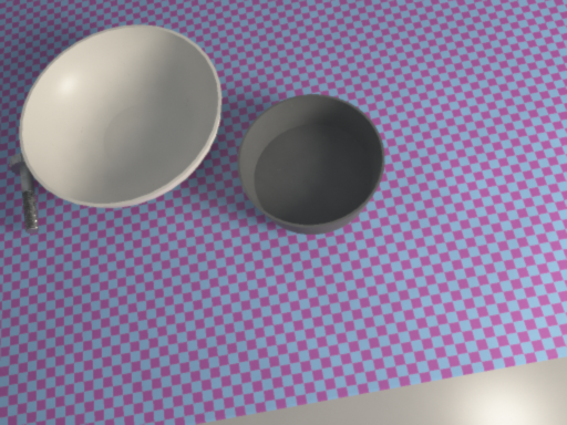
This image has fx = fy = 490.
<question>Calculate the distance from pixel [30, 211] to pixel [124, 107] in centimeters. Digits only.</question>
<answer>14.2</answer>
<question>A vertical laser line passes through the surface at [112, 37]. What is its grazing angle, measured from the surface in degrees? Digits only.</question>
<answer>17</answer>
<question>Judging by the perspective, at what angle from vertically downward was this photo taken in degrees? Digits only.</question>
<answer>21</answer>
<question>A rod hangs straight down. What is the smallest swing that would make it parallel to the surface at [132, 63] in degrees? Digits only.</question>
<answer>44</answer>
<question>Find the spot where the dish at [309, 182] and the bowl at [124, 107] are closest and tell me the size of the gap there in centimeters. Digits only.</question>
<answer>2.4</answer>
